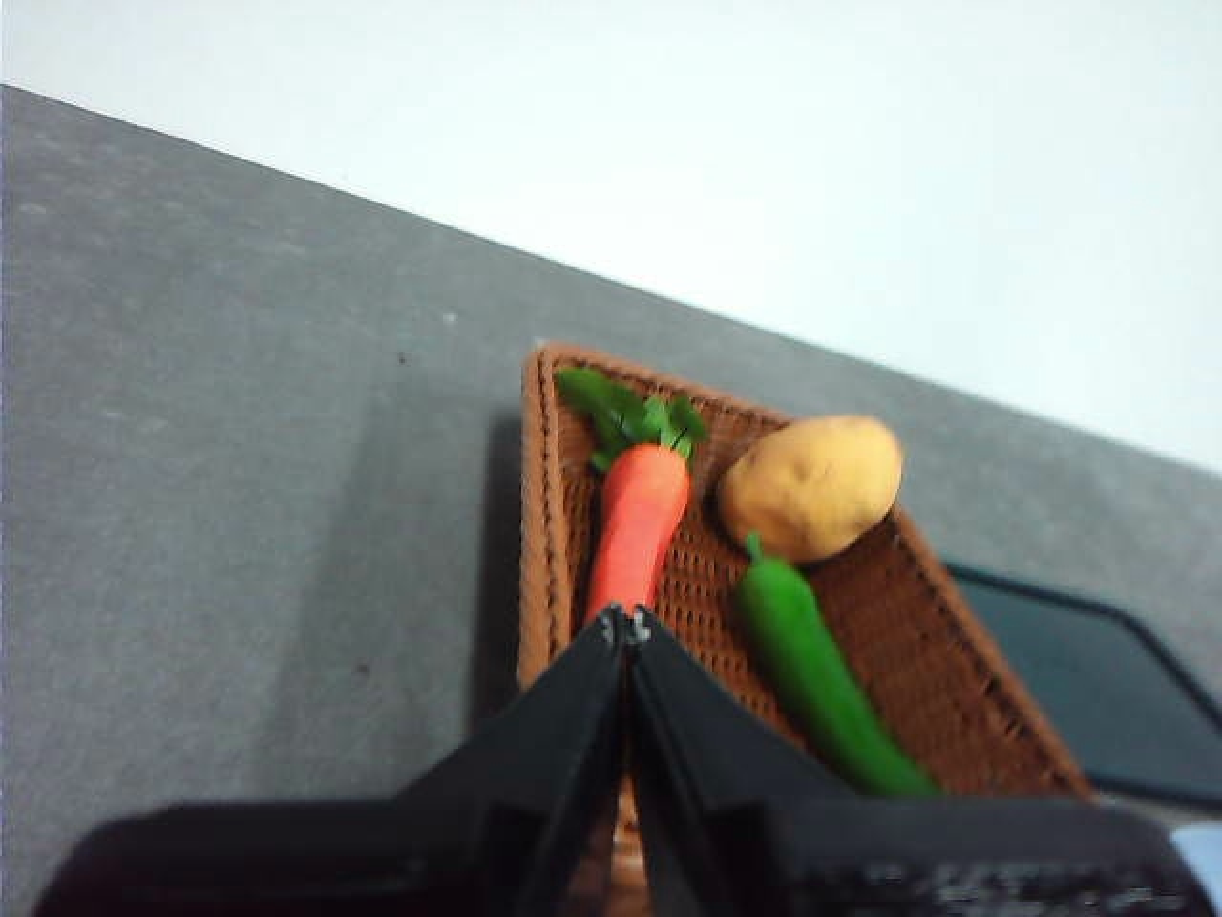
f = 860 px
Can the hand, opened 4 inches, get around the potato?
A: Yes B: No
A: Yes
checking depth order, the pepper or the potato nearer the camera?
A: the potato B: the pepper
B: the pepper
how long is the thing, the potato
A: 16.2 inches B: 1.7 inches C: 7.6 inches D: 3.6 inches
D: 3.6 inches
What's the distance between the pepper @ column 821, row 669 and the carrot @ column 640, row 526?
A: 5.3 inches B: 3.5 inches C: 8.0 inches D: 12.2 inches
B: 3.5 inches
